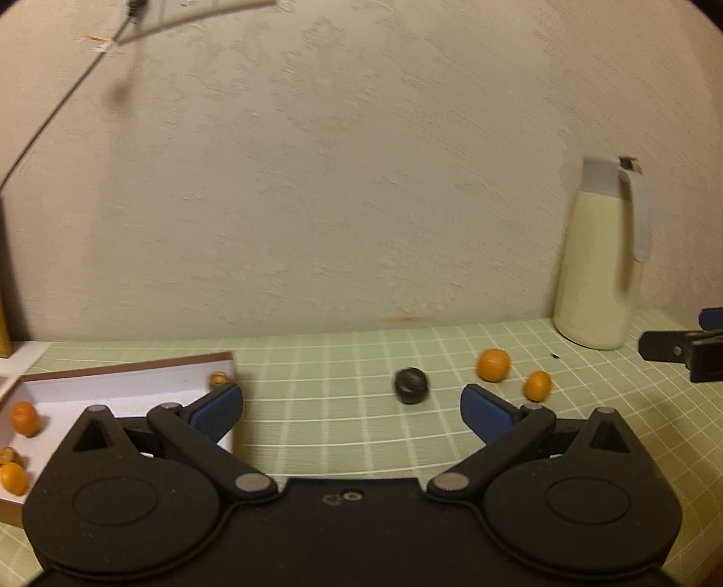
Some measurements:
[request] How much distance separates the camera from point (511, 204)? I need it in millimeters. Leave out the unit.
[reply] 453
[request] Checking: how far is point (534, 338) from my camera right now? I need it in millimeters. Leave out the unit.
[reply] 446
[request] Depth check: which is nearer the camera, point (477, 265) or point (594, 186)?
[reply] point (594, 186)
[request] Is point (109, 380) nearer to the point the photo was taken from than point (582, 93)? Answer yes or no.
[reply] Yes
